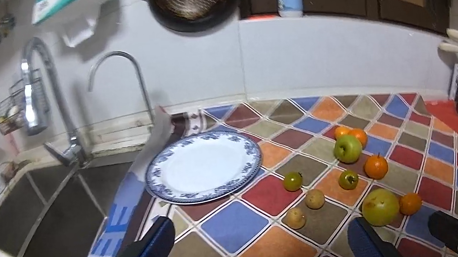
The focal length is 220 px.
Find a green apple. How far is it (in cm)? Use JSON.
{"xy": [348, 148], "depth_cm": 35.1}
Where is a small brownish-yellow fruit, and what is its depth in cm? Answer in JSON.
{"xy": [314, 197], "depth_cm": 28.5}
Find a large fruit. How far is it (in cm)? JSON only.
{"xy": [380, 207], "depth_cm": 23.4}
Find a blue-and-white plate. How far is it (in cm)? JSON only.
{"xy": [206, 166], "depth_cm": 39.6}
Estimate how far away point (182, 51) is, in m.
0.47
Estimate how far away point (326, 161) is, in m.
0.38
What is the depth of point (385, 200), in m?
0.23
